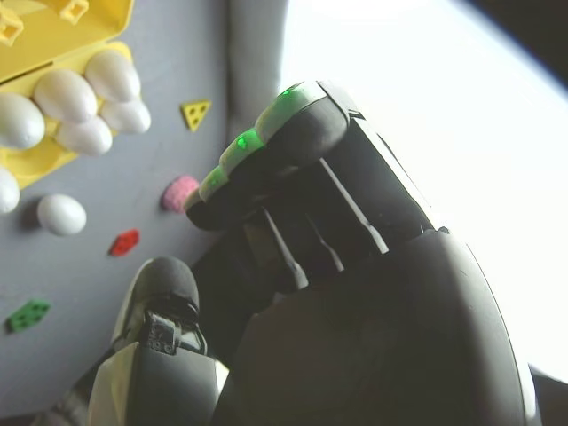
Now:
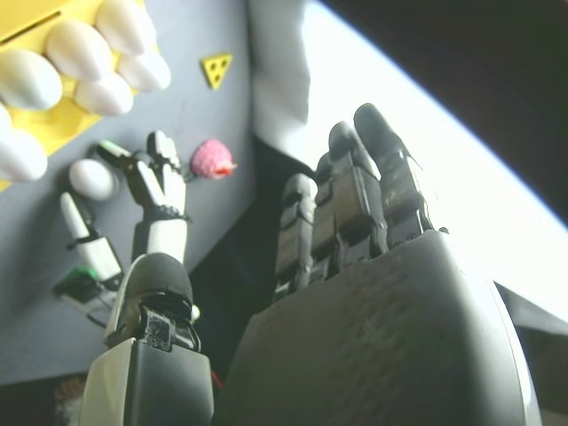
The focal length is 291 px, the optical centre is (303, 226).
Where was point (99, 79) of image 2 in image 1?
[82, 122]
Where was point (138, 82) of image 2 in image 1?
[118, 124]
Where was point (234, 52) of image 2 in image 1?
[213, 100]
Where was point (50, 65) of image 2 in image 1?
[35, 107]
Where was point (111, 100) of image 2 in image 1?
[91, 141]
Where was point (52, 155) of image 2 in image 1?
[24, 189]
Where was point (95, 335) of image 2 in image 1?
[43, 375]
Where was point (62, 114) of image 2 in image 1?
[39, 152]
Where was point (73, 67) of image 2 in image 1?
[58, 110]
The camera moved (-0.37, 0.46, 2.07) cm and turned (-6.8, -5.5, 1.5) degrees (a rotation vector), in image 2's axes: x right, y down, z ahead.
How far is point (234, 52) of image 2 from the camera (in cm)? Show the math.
Same point in image 1: (213, 100)
Lens distortion: small
Without the rotation = (213, 100) rotated by (6.8, 5.5, -1.5) degrees = (235, 63)
Disparity in y = 63 - 52 = 11 px
Pixels from centre = 63 - 226 = -163 px
Depth = (focal length × move down - pixels from centre × move ahead) / disparity = (291 × 0.46 - (-163) × 2.07) / 11 = (133.86 - (-337.41)) / 11 = 471.27 / 11 = 42.8 cm
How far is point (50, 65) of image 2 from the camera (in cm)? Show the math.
Same point in image 1: (35, 107)
Lens distortion: too large to triangulate
Estimated depth ≈ 20.6 cm
